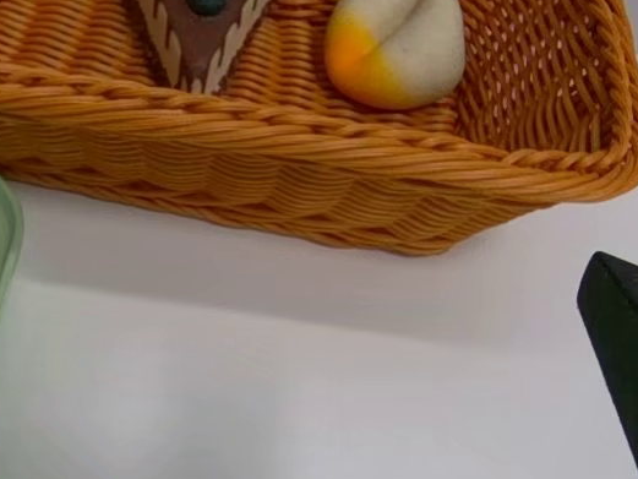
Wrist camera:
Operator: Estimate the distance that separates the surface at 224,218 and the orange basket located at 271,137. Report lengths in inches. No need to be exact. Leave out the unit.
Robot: 3
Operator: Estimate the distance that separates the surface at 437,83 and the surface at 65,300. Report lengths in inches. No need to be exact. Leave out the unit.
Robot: 7
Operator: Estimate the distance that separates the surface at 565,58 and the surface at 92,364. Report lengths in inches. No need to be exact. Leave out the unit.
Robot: 9
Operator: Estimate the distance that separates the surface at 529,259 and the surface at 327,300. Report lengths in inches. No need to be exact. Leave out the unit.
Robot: 4
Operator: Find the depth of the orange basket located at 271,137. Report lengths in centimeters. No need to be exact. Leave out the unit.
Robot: 25
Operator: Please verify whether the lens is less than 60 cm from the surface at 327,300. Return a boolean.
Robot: True
